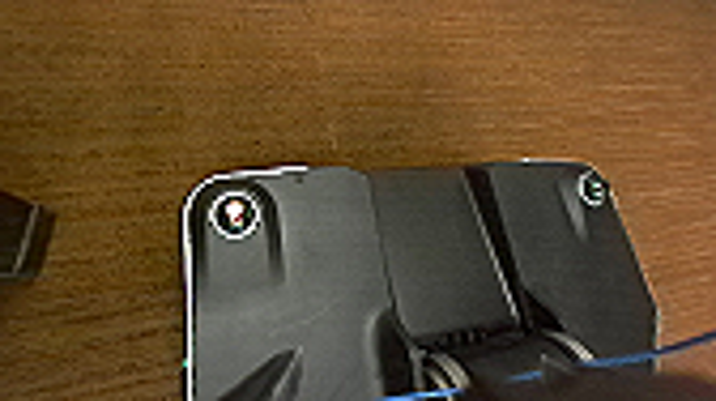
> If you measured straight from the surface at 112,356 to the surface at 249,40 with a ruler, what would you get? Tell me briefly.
The surface at 112,356 and the surface at 249,40 sit about 64.9 centimetres from each other.
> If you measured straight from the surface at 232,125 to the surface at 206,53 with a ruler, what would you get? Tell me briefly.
The surface at 232,125 and the surface at 206,53 sit about 22.2 centimetres from each other.
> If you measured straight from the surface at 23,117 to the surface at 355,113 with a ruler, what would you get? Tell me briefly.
The surface at 23,117 and the surface at 355,113 sit about 60.6 centimetres from each other.
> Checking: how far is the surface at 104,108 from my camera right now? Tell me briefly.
The camera sees the surface at 104,108 at a depth of 67.3 centimetres.
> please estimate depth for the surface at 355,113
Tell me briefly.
Along the camera's viewing axis, the surface at 355,113 is 75.6 centimetres out.
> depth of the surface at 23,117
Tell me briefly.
Relative to the camera, the surface at 23,117 sits at a depth of 70.1 centimetres.
